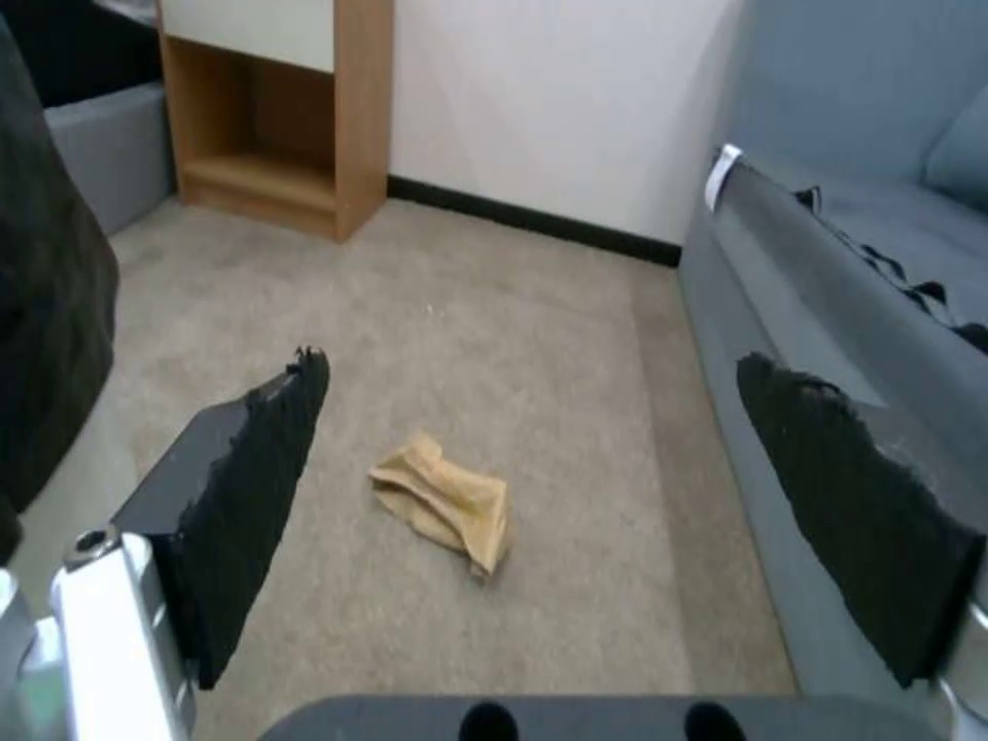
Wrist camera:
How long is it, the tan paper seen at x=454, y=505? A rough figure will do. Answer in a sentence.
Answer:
End to end, the tan paper seen at x=454, y=505 spans about 166 mm.
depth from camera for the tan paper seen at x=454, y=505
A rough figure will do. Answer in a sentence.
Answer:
The range from the camera to the tan paper seen at x=454, y=505 is 582 mm.
